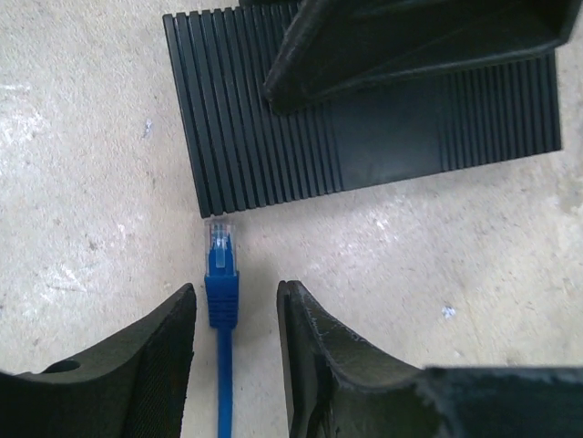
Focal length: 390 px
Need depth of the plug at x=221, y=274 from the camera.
approximately 14.8 centimeters
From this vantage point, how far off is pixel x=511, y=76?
approximately 14.3 centimeters
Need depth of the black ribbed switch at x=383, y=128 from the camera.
approximately 13.9 centimeters
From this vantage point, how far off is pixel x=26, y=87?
approximately 13.5 centimeters
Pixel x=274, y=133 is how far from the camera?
approximately 12.9 centimeters
